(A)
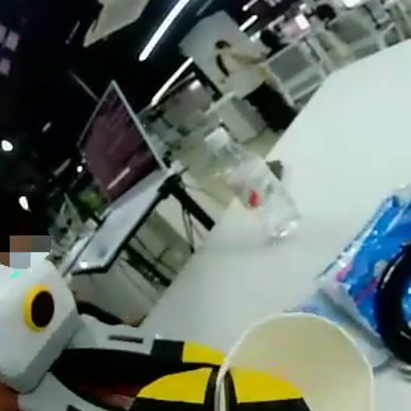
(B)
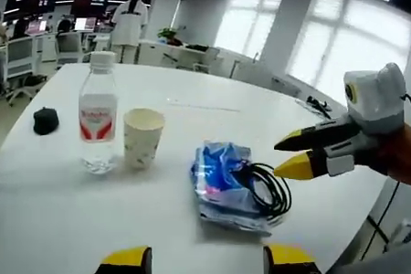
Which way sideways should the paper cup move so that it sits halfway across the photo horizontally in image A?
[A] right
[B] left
B
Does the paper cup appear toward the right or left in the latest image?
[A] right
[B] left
B
